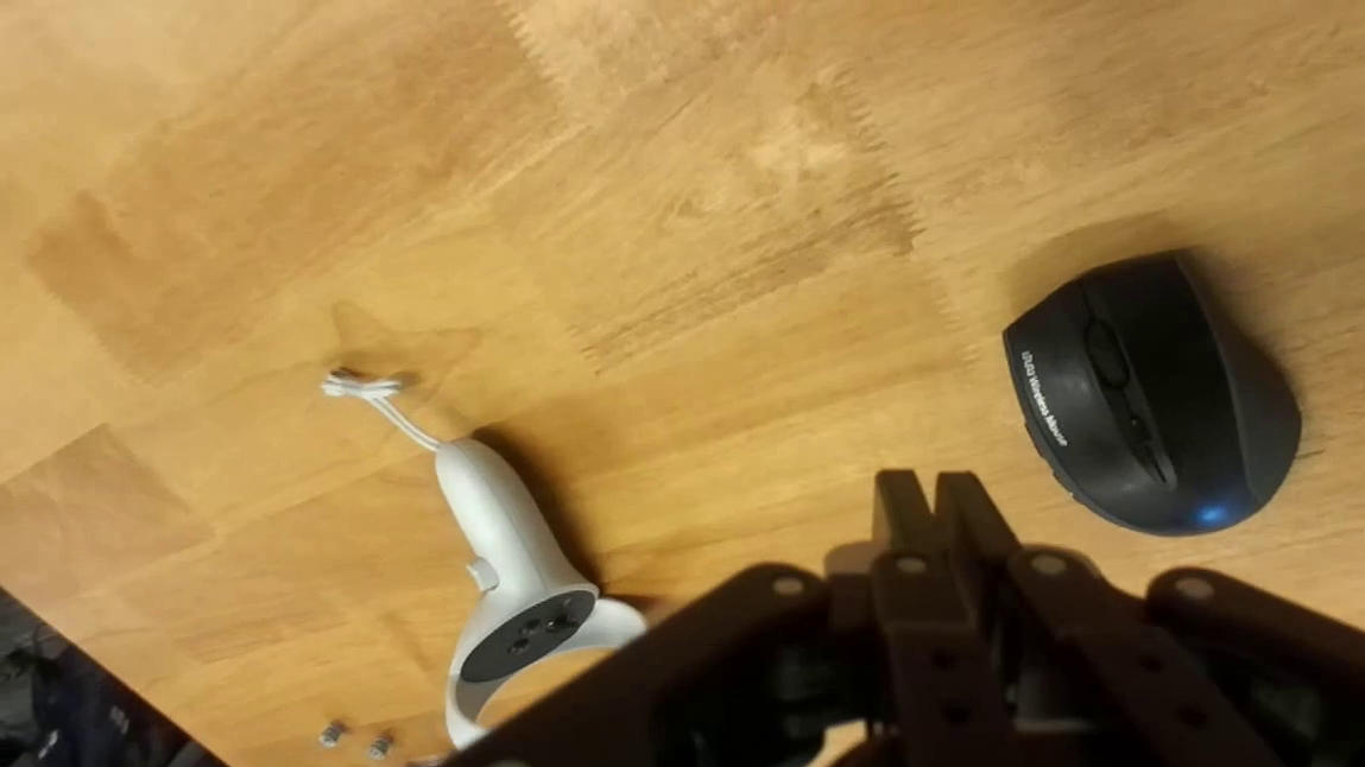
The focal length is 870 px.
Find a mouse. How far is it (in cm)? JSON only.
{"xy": [1160, 399], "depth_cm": 24.4}
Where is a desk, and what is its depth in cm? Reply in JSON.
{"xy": [713, 214], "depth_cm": 28.2}
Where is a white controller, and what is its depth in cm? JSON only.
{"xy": [510, 533], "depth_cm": 35.6}
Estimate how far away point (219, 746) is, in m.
0.635
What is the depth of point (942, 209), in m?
0.262
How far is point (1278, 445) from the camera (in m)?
0.254
